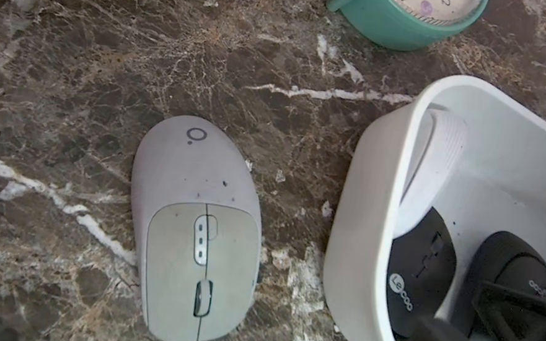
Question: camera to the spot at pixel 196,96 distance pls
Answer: 244 millimeters

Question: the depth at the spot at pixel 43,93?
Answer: 205 millimeters

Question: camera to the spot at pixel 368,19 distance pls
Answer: 289 millimeters

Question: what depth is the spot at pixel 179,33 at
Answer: 243 millimeters

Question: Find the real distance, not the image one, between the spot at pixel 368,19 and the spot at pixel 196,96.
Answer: 133 millimeters

